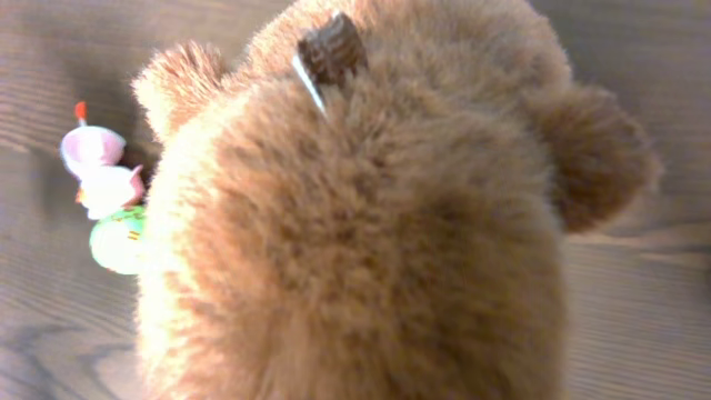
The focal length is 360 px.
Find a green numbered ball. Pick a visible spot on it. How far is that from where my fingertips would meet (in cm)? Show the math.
Where the fingertips would meet: at (351, 330), depth ≈ 9.5 cm
Green numbered ball: at (114, 240), depth ≈ 32.8 cm
Forward = object depth - fingertip depth = 32.8 - 9.5 = 23.3 cm
Right of the fingertips ≈ -21.8 cm
Down from the fingertips ≈ 0.4 cm
Straight-line distance = √(forward² + right² + down²) = √(23.3² + (-21.8)² + 0.4²) = 31.9 cm
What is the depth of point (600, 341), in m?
0.306
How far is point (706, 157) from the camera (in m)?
0.303
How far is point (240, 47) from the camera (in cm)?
38.6
